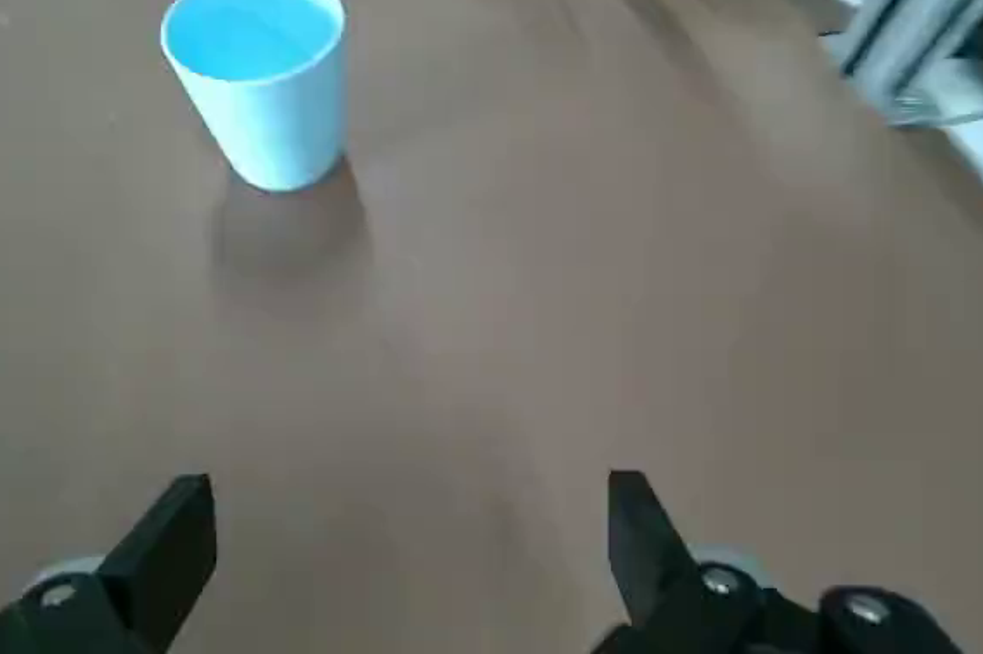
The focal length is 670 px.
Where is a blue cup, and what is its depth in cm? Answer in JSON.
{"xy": [253, 38], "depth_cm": 31.7}
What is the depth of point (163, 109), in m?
0.368
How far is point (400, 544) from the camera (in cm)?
24.6
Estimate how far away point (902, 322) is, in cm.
30.1
